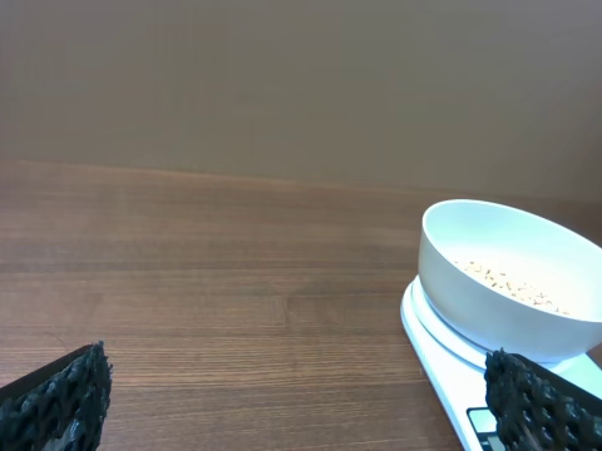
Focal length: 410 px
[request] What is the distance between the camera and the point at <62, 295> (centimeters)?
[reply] It's 34.3cm away.
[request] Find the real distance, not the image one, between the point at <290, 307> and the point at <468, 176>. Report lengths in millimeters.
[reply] That's roughly 454mm.
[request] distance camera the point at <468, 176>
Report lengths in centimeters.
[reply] Roughly 68.2cm from the viewpoint.
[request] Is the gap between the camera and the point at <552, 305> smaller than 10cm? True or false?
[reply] False
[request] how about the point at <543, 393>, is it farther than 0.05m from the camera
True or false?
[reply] True
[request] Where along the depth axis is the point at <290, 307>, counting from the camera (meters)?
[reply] 0.374m or so.
